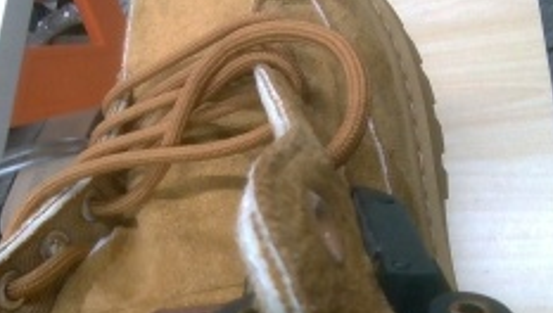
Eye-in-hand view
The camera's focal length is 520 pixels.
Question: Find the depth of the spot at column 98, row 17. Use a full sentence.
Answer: The camera is separated from the spot at column 98, row 17 by 26.7 cm.

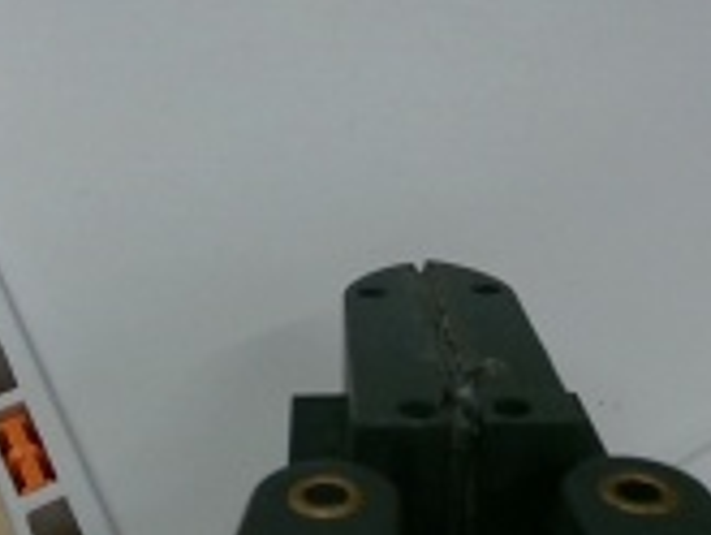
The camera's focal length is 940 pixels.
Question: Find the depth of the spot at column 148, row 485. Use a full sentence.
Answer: The camera is separated from the spot at column 148, row 485 by 10.5 cm.

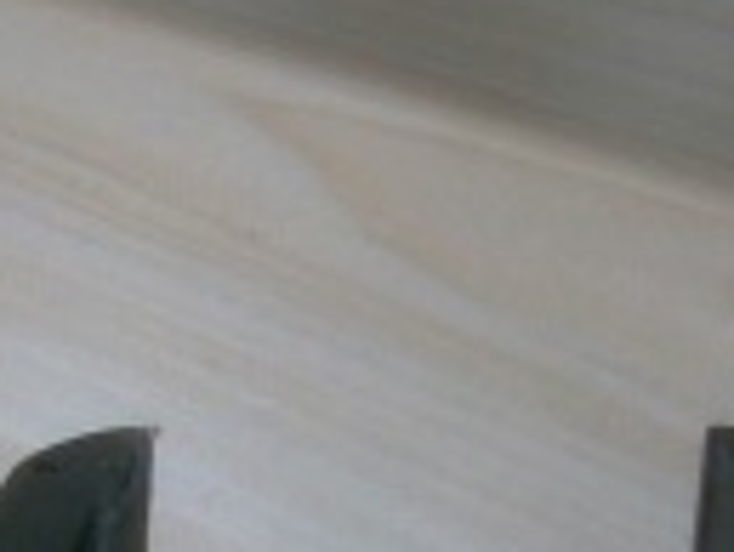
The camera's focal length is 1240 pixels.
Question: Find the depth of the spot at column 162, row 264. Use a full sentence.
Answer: The camera is separated from the spot at column 162, row 264 by 18.9 cm.

